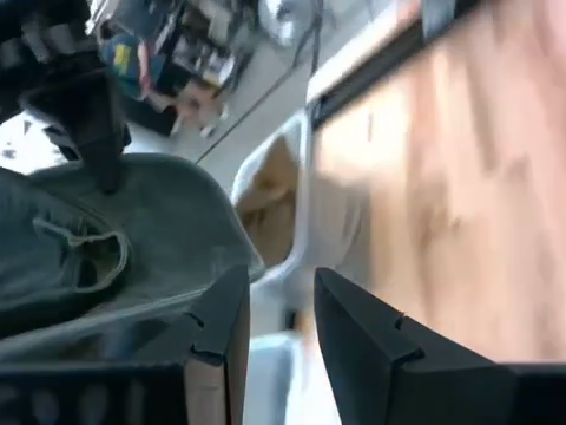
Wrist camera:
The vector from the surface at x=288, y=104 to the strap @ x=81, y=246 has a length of 291 cm.
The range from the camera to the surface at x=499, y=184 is 45 cm.
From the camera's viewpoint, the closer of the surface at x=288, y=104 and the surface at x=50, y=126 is the surface at x=50, y=126.
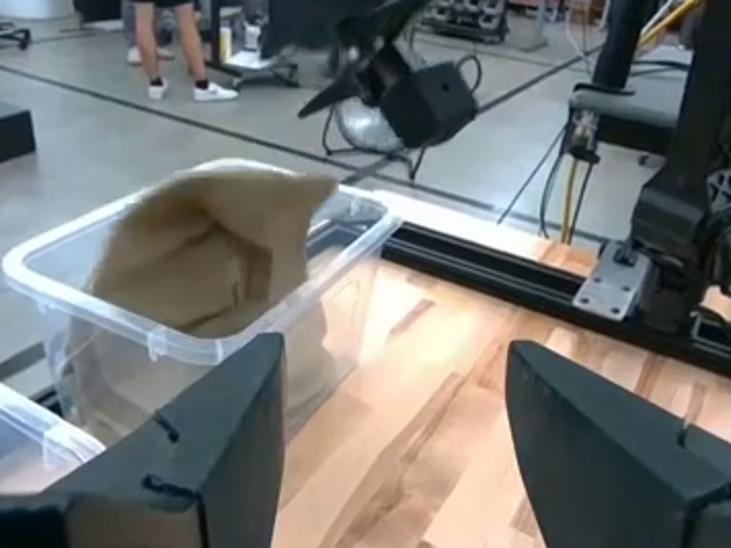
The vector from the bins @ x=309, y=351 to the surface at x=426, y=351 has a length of 17 cm.
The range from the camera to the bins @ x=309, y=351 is 49 cm.
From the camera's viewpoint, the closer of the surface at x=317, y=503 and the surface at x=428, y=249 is the surface at x=317, y=503.
